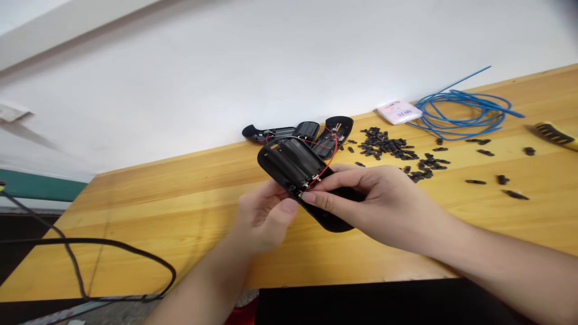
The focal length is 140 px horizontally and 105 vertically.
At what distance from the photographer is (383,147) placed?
0.968 ft

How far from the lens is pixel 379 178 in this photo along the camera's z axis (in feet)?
0.401

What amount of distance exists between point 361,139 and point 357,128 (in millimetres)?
50

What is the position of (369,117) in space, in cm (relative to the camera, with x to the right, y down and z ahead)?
(20.0, -15.0, 35.8)

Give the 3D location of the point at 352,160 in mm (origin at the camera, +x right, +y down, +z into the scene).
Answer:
(131, -9, 298)

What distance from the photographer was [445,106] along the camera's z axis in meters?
0.334

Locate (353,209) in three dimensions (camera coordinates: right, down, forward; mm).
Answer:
(54, 51, 120)

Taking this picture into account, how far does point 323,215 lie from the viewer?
146 mm

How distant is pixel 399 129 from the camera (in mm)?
312

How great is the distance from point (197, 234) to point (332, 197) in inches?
11.81

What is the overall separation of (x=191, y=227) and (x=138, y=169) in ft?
1.032

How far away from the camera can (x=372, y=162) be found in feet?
0.932

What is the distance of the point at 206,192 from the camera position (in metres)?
0.344

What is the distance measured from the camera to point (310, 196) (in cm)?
14.9

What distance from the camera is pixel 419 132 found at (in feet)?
0.977
